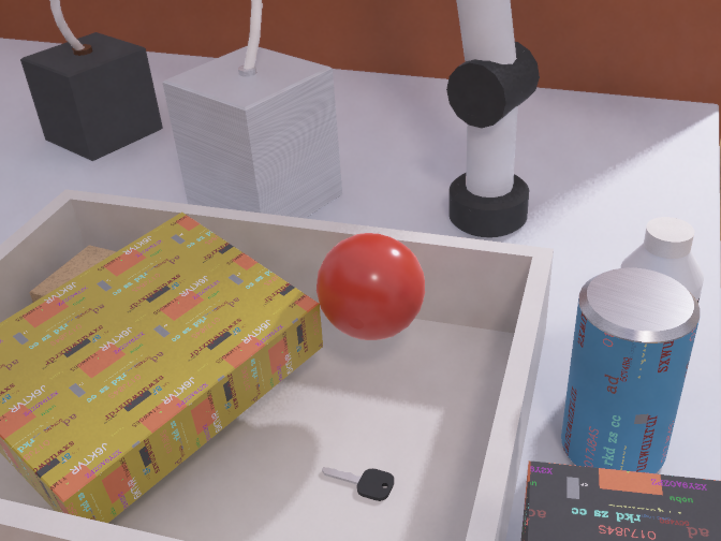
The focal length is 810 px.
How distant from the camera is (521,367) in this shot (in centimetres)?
47.6

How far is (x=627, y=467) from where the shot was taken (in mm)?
481

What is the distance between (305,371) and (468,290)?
0.134 m

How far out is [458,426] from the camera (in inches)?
21.19

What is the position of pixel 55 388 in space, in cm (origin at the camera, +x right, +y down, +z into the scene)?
(-17.8, 6.8, 48.1)

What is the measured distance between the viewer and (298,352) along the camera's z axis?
1.755 ft

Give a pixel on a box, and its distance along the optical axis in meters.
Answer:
(131, 366), 0.491 meters

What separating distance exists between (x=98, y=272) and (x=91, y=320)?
0.044 m

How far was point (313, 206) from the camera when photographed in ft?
2.521

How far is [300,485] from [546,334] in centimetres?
22.4

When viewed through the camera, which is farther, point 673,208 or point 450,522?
point 673,208

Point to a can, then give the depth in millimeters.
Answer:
(628, 369), 438 millimeters

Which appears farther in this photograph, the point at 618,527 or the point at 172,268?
the point at 172,268

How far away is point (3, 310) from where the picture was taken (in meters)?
0.612

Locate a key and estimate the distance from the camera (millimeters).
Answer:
(366, 482), 501 millimeters

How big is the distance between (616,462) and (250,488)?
0.734 ft

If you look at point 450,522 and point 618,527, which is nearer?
point 618,527

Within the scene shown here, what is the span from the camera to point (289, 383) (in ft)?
1.908

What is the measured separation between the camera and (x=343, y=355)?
602 millimetres

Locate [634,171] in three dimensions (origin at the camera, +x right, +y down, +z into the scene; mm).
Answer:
(276, -100, 807)
